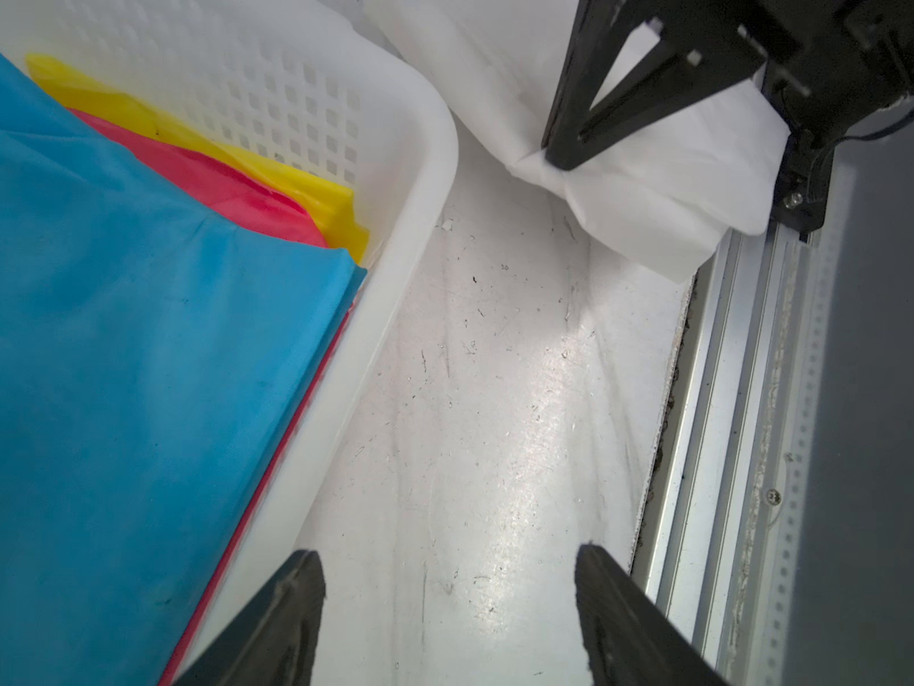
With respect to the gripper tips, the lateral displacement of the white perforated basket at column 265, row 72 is 77 mm left.
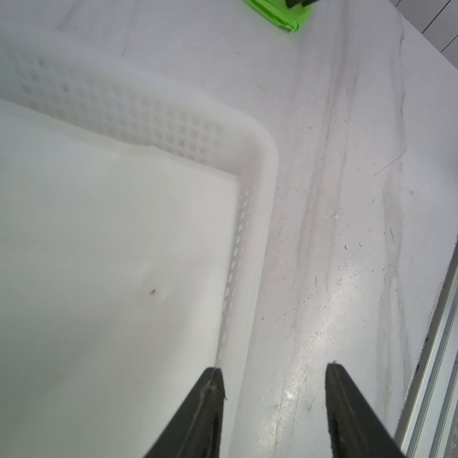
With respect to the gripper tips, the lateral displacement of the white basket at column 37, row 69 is 175 mm left.
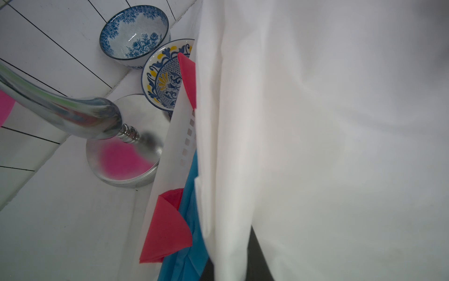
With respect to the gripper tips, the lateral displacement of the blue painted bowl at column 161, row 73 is 113 mm left.
